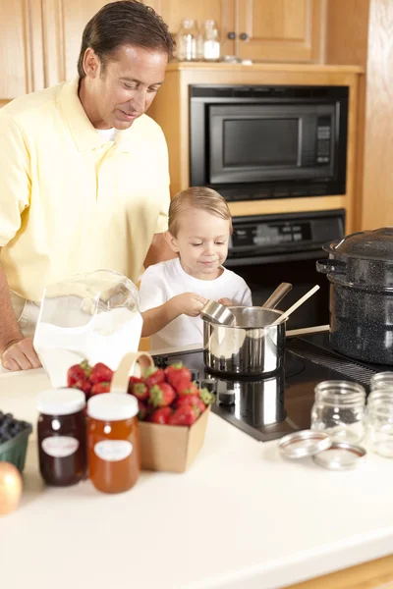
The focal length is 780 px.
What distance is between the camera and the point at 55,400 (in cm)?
105

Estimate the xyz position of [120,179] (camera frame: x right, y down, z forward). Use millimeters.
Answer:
(-199, -302, 2037)

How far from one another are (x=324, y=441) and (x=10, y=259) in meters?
1.13

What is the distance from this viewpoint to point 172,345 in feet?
6.43

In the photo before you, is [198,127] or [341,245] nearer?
[341,245]

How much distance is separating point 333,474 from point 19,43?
2.26m

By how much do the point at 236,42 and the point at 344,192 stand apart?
2.58ft

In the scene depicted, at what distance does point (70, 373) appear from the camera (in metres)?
1.18

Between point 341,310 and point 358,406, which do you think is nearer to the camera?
point 358,406

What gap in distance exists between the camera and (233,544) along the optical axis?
93 centimetres

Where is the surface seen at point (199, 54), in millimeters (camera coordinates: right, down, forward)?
(14, -958, 3109)

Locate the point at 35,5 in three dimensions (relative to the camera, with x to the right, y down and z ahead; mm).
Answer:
(-584, -1053, 2836)

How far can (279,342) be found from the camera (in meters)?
1.50

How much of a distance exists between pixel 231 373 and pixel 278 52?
223 cm

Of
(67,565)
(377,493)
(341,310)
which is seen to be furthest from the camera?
(341,310)

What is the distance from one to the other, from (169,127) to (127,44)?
50.6 inches

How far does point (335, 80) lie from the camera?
10.7 feet

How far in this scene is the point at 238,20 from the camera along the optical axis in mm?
3223

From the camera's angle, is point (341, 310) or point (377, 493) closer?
point (377, 493)

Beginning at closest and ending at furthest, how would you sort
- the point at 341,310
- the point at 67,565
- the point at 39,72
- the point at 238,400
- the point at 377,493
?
the point at 67,565 → the point at 377,493 → the point at 238,400 → the point at 341,310 → the point at 39,72

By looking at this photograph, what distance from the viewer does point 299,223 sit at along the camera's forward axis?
3.27 meters

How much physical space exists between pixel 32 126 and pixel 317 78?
5.44 feet

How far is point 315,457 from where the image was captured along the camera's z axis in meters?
1.17
